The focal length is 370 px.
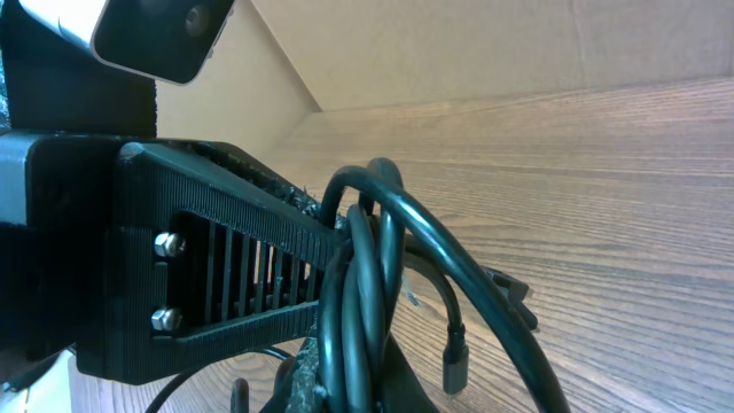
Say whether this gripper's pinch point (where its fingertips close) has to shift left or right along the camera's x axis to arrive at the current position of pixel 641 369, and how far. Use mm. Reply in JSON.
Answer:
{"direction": "right", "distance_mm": 202}

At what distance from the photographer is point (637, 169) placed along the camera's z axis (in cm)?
38.6

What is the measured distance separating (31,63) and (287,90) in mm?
980

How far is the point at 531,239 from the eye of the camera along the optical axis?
1.292ft

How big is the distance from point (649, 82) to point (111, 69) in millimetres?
571

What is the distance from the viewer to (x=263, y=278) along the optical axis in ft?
0.342

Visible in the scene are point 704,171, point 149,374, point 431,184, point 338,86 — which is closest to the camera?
point 149,374

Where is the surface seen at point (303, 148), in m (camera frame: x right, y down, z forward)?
(-0.148, -0.137, 0.912)

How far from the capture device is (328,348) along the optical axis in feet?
0.219

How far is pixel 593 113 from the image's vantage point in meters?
0.479

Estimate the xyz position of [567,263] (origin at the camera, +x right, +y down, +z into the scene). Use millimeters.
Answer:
(194, 56, 354)

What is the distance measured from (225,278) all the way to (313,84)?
0.921 m

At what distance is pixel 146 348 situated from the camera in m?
0.098

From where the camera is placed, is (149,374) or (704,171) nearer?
(149,374)

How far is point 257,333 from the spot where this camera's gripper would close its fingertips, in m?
0.030

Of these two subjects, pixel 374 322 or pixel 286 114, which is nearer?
pixel 374 322

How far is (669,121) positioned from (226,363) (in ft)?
2.029

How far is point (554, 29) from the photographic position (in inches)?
19.28

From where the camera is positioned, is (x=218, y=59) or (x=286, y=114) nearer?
(x=218, y=59)

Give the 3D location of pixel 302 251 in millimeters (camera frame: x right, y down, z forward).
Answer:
(-17, 13, 100)

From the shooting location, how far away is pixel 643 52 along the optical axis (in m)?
0.445

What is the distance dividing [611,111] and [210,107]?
82.5 cm

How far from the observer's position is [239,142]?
3.168ft

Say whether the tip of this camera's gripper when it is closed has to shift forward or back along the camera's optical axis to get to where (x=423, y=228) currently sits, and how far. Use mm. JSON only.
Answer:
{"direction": "back", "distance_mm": 23}

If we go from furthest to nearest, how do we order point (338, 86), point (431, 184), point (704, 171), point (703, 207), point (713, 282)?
point (338, 86) → point (431, 184) → point (704, 171) → point (703, 207) → point (713, 282)

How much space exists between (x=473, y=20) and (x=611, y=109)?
232 mm

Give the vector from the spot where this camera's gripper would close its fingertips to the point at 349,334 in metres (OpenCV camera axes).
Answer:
(-0.002, -0.012, -0.029)
